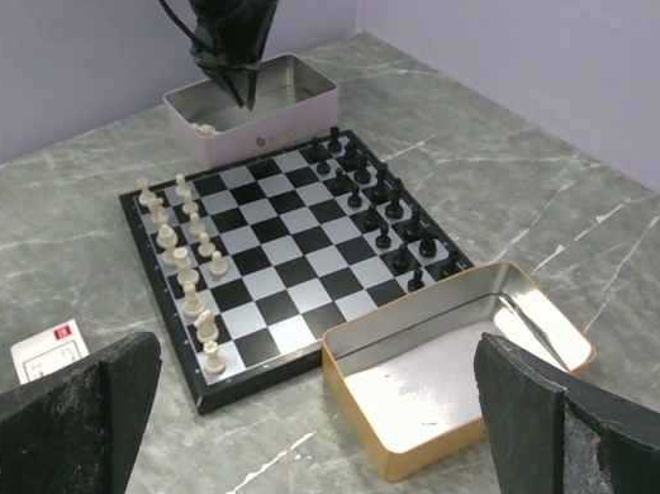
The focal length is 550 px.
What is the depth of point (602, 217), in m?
0.598
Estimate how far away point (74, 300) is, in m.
0.513
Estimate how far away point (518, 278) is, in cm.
48.6
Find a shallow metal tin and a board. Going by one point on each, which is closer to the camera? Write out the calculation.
Shallow metal tin: at (399, 379), depth ~ 45.8 cm
Board: at (309, 275), depth ~ 51.5 cm
Compare the depths: 45.8 < 51.5
Closer to the camera: shallow metal tin
